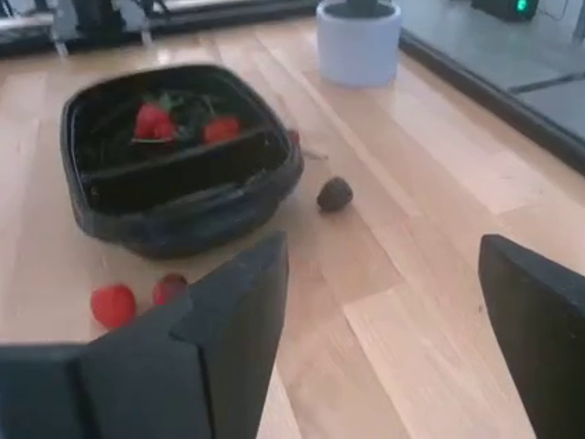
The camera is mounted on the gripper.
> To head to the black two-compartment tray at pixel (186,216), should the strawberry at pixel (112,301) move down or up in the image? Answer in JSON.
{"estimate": "up"}
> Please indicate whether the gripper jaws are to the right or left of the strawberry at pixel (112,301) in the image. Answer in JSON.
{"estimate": "right"}
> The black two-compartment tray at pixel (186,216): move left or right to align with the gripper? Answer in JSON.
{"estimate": "right"}
